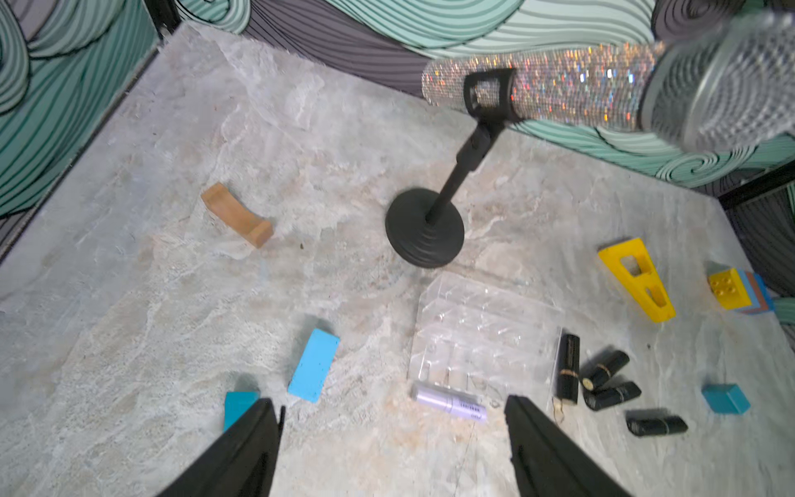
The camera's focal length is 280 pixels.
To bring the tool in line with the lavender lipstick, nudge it right.
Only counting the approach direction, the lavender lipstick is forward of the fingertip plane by 0.13 m.
